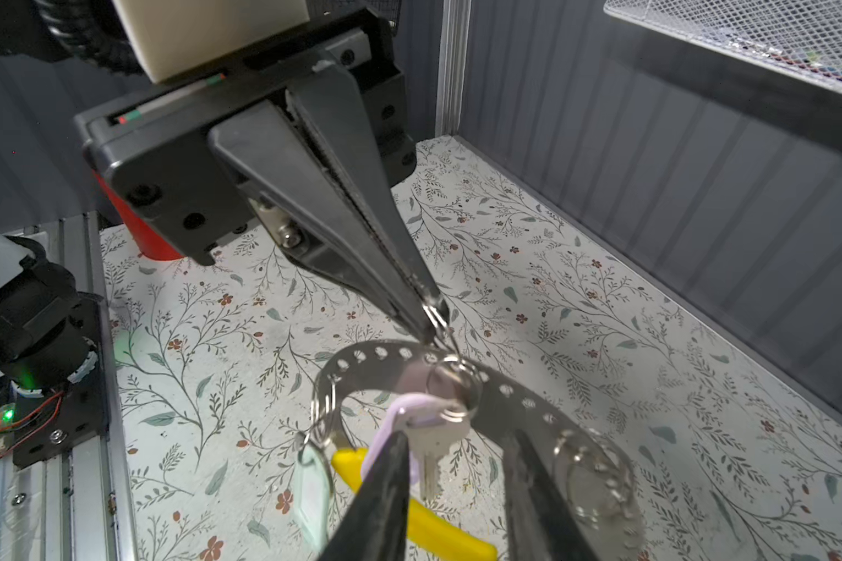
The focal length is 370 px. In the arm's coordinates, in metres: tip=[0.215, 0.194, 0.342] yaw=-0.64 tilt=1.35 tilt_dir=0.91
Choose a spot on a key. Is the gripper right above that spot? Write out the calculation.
Key: pixel (447, 421)
Going straight down, the gripper lands: below the picture
Error right in the picture ≈ -0.001 m
Error up in the picture ≈ 0.013 m
Picture right, in the arm's axes = (cos(yaw), sin(yaw)) = (cos(-0.64), sin(-0.64)) = (0.802, -0.597)
Picture up, in the arm's axes = (-sin(yaw), cos(yaw)) = (0.597, 0.802)
Move = error right · picture right + error up · picture up = -0.001 · (0.802, -0.597) + 0.013 · (0.597, 0.802) = (0.007, 0.011) m
New position = tip + move = (0.215, 0.194) + (0.007, 0.011) = (0.222, 0.205) m
Distance to move = √(0.007² + 0.011²) = 0.013 m
Lined up (within 0.02 m)? 0.013 < 0.02, so yes
